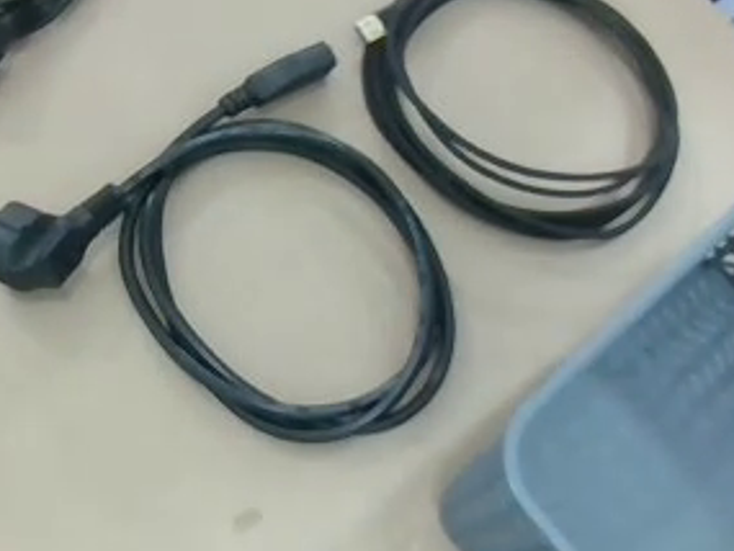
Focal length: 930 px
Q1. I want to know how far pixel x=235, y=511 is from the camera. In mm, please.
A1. 386

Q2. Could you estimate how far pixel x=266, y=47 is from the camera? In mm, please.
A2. 471

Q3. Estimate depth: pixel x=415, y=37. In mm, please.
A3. 489

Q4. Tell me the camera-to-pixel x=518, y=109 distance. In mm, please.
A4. 484

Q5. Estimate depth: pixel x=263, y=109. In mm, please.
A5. 457

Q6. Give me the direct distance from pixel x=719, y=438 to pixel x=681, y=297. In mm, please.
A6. 73

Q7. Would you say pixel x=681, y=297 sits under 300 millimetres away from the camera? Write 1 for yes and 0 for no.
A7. 0

